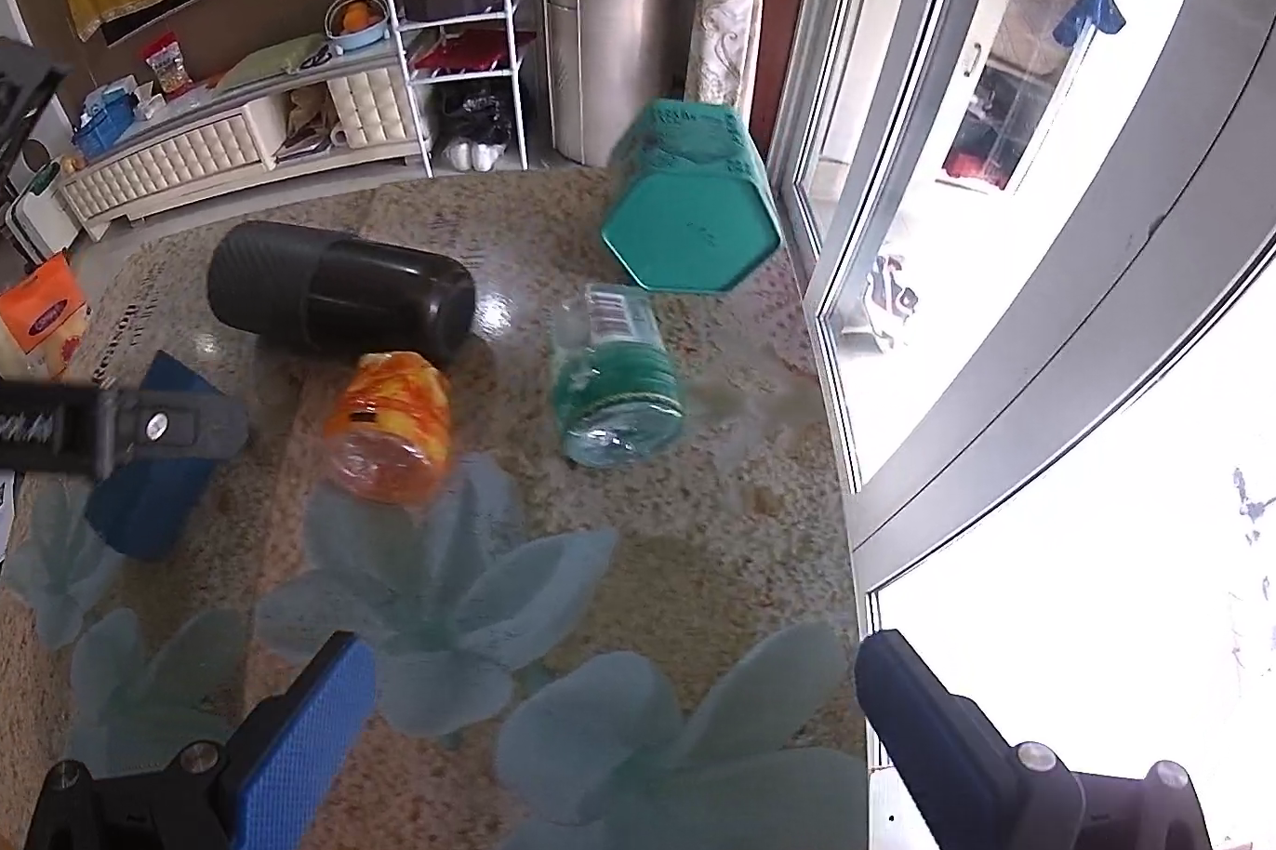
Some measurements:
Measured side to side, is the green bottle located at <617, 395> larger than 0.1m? Nope
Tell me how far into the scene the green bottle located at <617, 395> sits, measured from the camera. Approximately 0.25m
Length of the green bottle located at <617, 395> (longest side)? Approximately 0.09m
